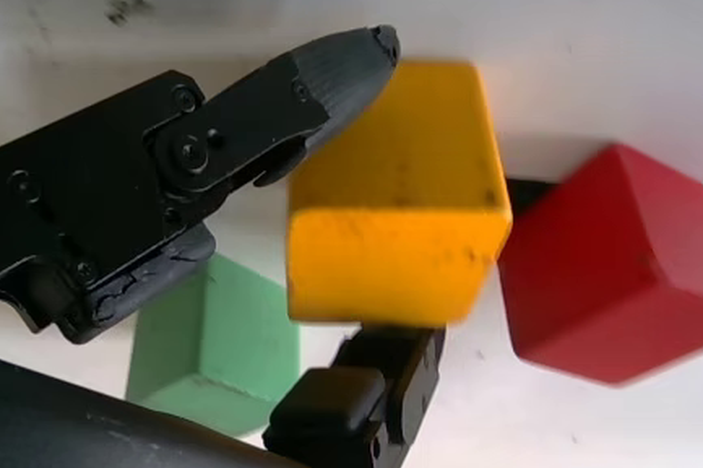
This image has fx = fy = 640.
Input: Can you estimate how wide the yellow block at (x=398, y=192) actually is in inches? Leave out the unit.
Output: 1.9
